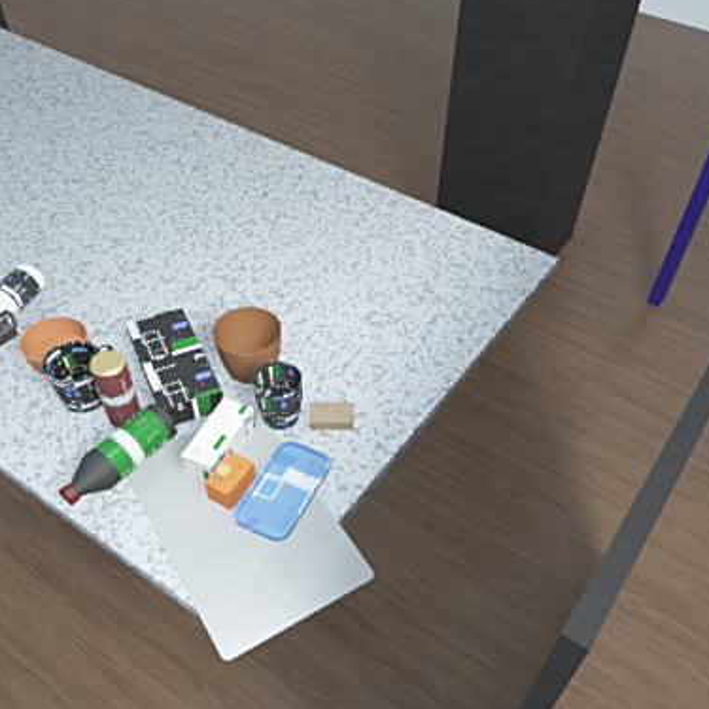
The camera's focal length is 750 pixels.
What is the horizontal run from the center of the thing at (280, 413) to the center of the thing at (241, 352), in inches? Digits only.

5

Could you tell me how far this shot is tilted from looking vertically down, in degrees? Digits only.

45

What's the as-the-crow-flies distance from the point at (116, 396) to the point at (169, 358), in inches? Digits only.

5

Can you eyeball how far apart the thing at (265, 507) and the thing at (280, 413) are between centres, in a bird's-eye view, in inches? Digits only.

6

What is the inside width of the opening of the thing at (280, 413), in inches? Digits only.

3

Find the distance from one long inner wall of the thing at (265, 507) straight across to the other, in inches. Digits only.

3

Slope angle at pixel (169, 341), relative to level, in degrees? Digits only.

0

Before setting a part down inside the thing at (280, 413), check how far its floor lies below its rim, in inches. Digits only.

3

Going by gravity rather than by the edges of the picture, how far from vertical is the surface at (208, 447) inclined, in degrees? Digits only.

89

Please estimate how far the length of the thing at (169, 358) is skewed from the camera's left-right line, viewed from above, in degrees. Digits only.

65

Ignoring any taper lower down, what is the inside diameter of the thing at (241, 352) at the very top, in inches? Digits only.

4

